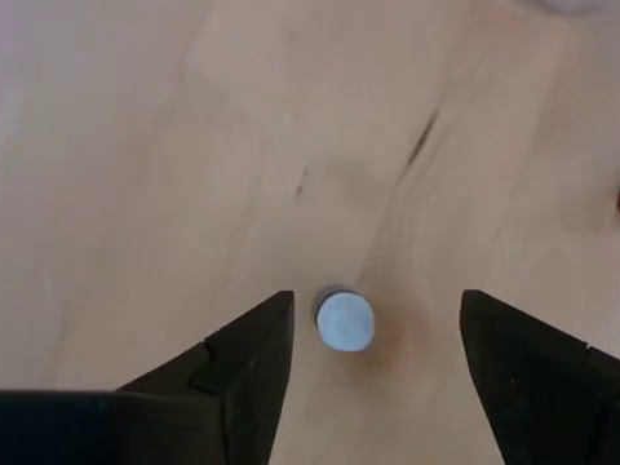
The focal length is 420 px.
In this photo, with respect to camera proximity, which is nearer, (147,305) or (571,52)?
(147,305)

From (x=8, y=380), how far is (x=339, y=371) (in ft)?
0.394

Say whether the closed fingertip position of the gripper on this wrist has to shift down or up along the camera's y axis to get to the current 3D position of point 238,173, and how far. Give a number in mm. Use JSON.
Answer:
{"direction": "up", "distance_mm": 43}

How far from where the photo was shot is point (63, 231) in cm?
15.8

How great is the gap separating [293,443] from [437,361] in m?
0.065

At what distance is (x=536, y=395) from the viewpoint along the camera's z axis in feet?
0.211

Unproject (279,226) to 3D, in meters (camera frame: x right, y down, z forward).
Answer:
(-0.012, -0.002, 0.165)

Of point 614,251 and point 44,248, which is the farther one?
point 614,251

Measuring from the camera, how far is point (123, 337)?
15.7 cm

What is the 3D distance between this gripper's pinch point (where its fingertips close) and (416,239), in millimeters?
70

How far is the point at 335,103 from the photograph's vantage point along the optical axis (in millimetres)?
171

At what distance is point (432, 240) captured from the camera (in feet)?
0.560

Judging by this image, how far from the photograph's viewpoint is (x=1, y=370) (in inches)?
6.01

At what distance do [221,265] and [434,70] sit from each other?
120mm

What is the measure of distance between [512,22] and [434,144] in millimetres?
67

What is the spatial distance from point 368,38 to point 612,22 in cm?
11.6

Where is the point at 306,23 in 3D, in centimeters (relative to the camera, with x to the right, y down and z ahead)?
(-0.1, -8.6, 17.2)

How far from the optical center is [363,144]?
17.1 centimetres

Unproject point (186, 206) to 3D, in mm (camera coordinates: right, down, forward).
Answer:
(-47, -10, 163)

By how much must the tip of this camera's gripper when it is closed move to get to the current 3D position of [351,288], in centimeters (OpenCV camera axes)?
(0.2, 0.2, 5.8)

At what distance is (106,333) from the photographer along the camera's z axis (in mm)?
157

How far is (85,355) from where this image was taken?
0.155 m

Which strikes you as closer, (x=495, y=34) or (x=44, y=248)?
(x=44, y=248)

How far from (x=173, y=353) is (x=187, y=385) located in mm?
106

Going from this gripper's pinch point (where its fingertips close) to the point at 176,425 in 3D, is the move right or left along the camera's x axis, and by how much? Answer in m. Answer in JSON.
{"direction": "left", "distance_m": 0.030}
